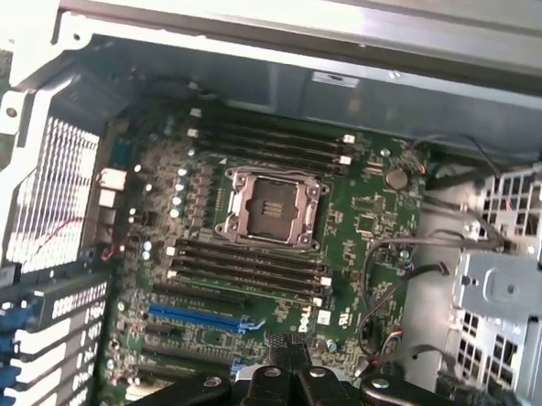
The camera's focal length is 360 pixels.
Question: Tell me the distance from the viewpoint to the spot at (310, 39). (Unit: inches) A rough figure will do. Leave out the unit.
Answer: 8

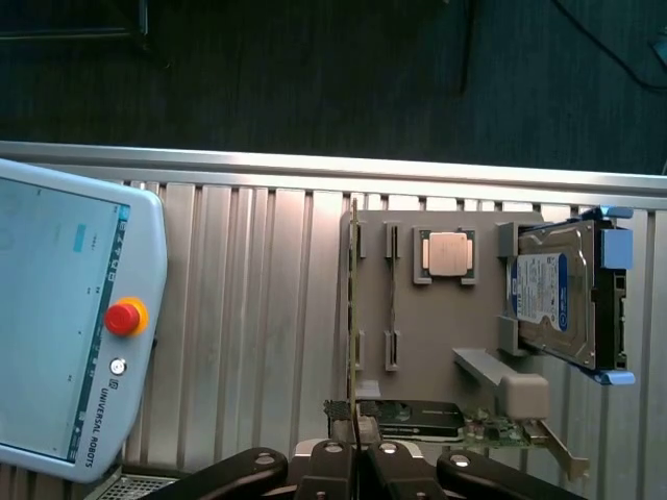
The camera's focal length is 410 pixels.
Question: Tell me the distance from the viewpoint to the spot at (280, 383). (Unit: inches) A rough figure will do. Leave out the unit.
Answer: 17

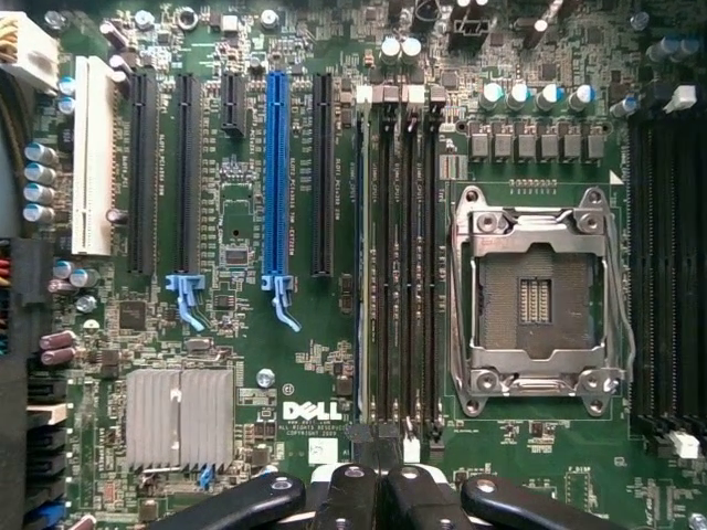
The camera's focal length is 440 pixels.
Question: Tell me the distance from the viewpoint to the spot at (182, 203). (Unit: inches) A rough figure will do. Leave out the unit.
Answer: 8

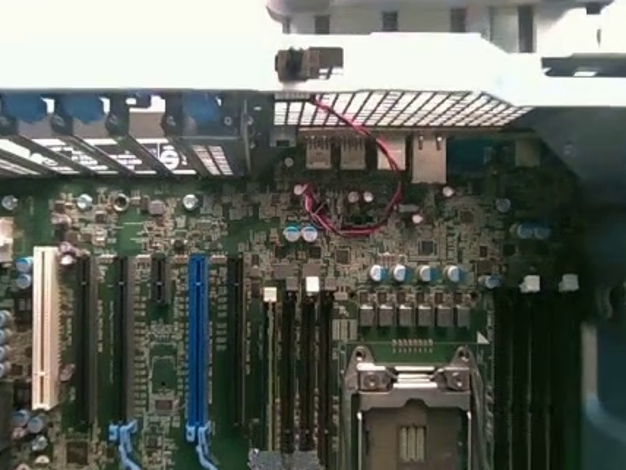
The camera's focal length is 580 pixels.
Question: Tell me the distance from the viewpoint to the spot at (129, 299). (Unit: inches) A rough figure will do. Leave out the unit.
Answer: 12

